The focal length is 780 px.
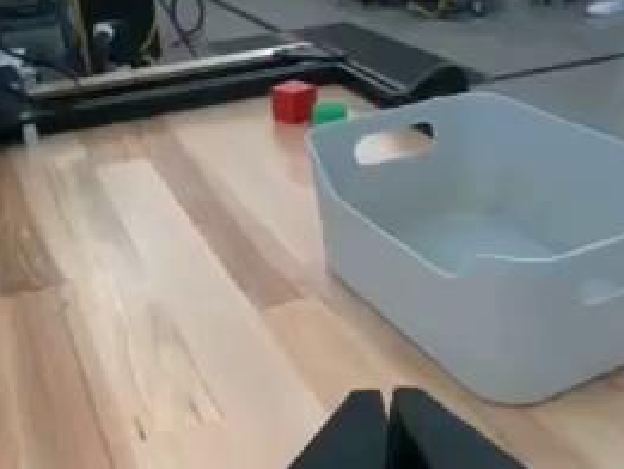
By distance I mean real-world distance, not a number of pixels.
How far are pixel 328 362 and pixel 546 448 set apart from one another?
113 millimetres

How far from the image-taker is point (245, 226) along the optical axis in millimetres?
525

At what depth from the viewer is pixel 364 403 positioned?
98 millimetres

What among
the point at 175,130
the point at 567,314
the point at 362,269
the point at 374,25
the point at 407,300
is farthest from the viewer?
the point at 374,25

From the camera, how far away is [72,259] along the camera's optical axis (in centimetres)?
49.4

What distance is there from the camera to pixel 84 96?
77.4 centimetres

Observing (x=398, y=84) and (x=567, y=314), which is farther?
(x=398, y=84)

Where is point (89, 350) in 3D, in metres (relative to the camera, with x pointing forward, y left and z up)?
(0.403, 0.117, -0.061)

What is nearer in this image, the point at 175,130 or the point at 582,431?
the point at 582,431

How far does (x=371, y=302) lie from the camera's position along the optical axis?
0.425 meters

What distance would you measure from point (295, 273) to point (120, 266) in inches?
4.38

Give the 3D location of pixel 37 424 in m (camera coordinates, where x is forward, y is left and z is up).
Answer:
(0.352, 0.127, -0.088)

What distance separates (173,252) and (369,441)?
0.424 meters

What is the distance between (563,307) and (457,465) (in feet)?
0.850

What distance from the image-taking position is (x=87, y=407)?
1.189ft

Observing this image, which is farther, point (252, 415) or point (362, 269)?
point (362, 269)

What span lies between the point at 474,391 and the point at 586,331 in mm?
58

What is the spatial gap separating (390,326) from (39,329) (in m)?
0.193

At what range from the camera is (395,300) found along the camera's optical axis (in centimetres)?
39.7

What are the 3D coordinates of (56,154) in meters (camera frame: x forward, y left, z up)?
(0.670, 0.219, 0.068)

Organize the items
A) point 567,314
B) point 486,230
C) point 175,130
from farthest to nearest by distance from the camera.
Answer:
point 175,130 > point 486,230 > point 567,314

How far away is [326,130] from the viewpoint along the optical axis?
45.2 cm

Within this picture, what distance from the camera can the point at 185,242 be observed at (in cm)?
50.7
